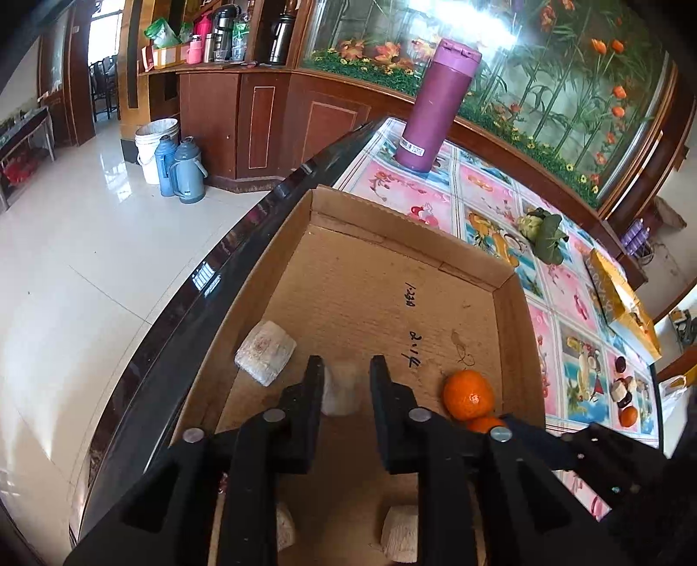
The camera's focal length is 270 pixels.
Q1. From where this photo was taken, how far away is the floral tablecloth at pixel (x=562, y=287) (inches)? Answer in JSON.
A1. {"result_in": 12.0}

Q2. hey which is further back, the spot at pixel (x=411, y=107) or the shallow cardboard box at pixel (x=404, y=230)
Answer in JSON.
A2. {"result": "spot at pixel (x=411, y=107)"}

Q3. how far the floral tablecloth at pixel (x=562, y=287) from the shallow cardboard box at pixel (x=404, y=230)
Answer in inches. Answer in JSON.
A3. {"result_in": 11.3}

Q4. What's the camera's distance to the spot at pixel (x=431, y=186) (inches)? Answer in JSON.
A4. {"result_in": 13.9}

